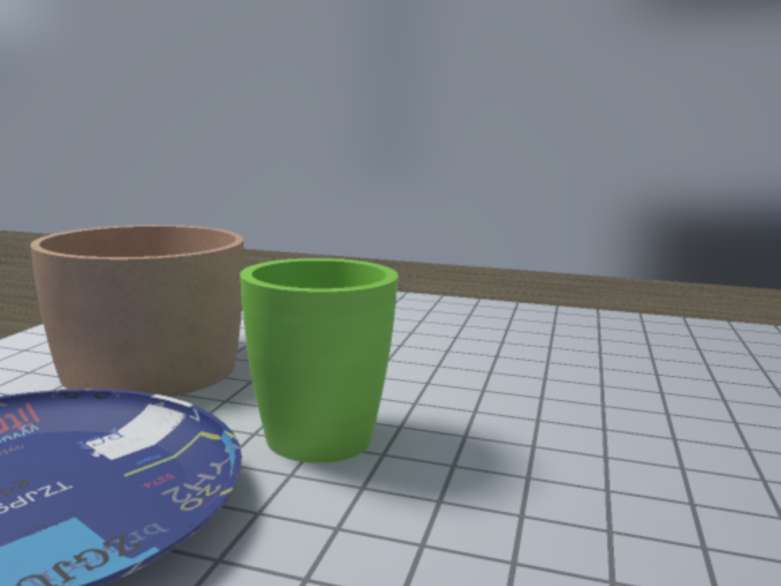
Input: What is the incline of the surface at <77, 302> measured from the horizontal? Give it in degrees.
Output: 87°.
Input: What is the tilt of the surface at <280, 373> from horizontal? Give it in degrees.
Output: 83°.
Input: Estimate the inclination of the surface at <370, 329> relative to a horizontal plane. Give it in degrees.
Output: 86°.
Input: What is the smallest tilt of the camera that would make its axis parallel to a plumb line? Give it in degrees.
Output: 77°.
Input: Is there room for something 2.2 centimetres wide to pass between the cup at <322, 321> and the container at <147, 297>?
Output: Yes.
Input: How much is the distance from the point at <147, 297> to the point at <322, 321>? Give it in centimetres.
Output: 10.2 centimetres.
